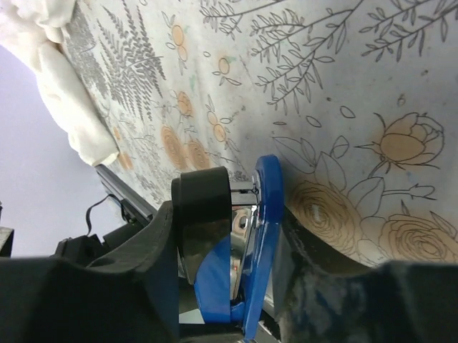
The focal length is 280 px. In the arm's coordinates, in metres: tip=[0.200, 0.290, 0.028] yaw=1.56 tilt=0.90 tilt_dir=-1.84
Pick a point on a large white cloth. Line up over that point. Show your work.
Large white cloth: at (70, 108)
Going straight down, the gripper lands at: (262, 191)
Error right in the image ≈ -0.356 m
Error up in the image ≈ -0.067 m (measured in the arm's xy plane; from this camera angle, the point appears above the landing spot)
Image right, in the arm's axes = (cos(yaw), sin(yaw)) = (cos(1.56), sin(1.56)) = (0.011, 1.000)
Image up, in the arm's axes = (-sin(yaw), cos(yaw)) = (-1.000, 0.011)
Move = error right × image right + error up × image up = -0.356 × (0.011, 1.000) + (-0.067) × (-1.000, 0.011) = (0.063, -0.357) m
New position = tip + move = (0.200, 0.290) + (0.063, -0.357) = (0.263, -0.067) m
Distance to move = √(0.063² + (-0.357)²) = 0.363 m
Lined up before moving (within 0.02 m)? 0.363 ≥ 0.02, so no
